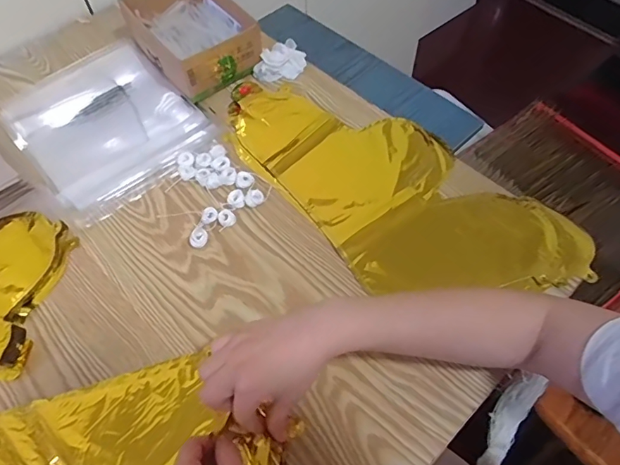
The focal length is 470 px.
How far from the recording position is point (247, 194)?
558mm

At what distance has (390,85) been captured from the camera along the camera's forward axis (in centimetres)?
73.8

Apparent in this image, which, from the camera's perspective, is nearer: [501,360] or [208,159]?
[501,360]

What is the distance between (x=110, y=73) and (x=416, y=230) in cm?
48.3

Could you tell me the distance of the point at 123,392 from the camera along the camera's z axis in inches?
17.42

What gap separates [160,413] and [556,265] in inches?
17.22

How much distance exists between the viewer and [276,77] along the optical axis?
2.230ft

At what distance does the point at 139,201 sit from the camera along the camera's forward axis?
56.7 centimetres

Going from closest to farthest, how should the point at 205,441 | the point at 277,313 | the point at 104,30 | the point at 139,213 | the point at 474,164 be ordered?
the point at 205,441 < the point at 277,313 < the point at 139,213 < the point at 104,30 < the point at 474,164

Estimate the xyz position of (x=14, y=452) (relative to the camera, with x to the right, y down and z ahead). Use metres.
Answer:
(-0.262, 0.195, 0.415)

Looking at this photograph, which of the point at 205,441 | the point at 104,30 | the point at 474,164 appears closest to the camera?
the point at 205,441

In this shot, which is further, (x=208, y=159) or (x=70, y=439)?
(x=208, y=159)

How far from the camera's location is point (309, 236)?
537 mm

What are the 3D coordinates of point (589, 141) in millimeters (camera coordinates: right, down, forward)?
(608, -199, 1018)

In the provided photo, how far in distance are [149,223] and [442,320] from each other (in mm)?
349

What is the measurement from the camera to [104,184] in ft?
1.911

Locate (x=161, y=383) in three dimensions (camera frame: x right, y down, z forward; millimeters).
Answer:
(-141, 144, 445)

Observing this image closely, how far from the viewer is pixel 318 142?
0.624 meters

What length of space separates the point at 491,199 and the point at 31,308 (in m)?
0.526

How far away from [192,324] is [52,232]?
0.652 ft

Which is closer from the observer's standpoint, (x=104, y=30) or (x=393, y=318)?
(x=393, y=318)

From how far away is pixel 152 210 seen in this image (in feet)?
1.838

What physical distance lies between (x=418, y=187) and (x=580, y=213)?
1.688 feet
